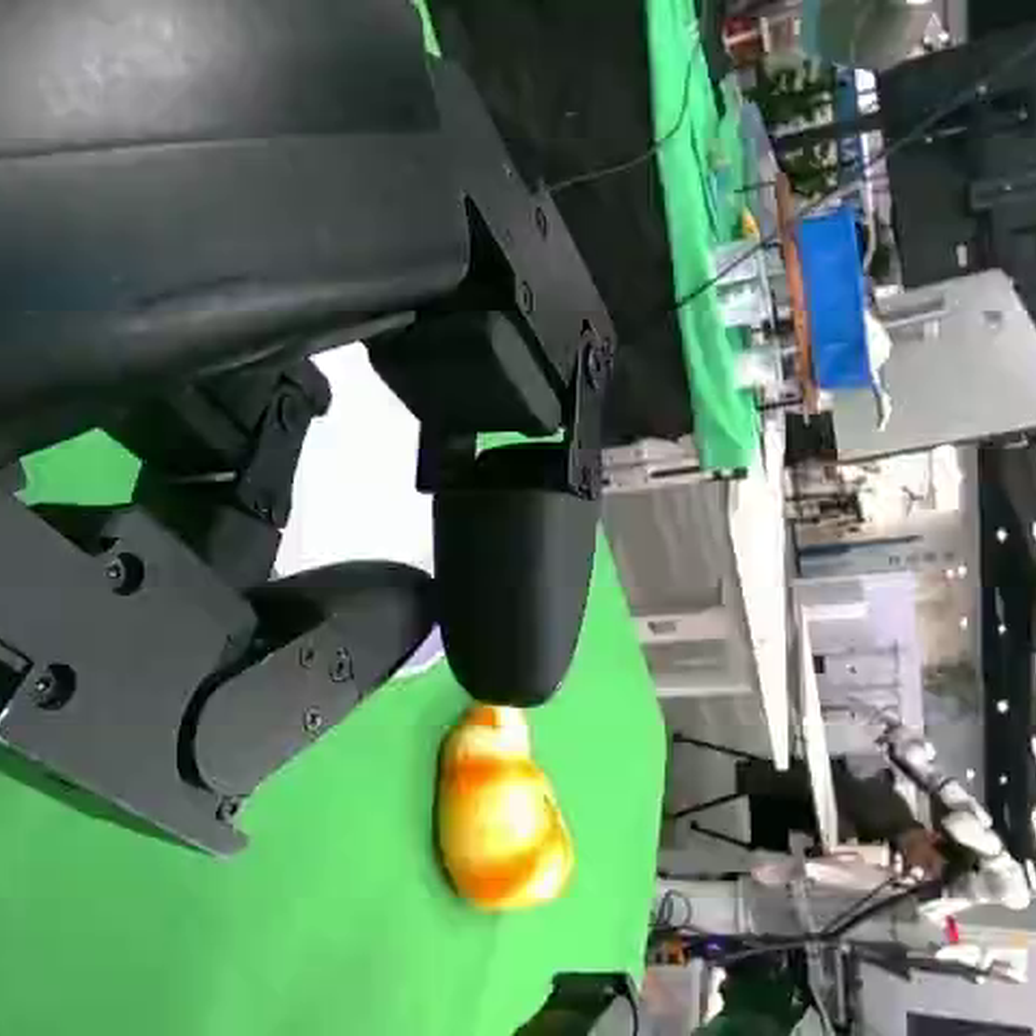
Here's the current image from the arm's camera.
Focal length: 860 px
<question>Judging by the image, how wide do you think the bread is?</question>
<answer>5.9 cm.</answer>
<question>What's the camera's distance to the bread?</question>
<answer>38.5 cm.</answer>
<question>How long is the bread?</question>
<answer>9.0 cm.</answer>
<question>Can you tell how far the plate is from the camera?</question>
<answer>35.8 cm.</answer>
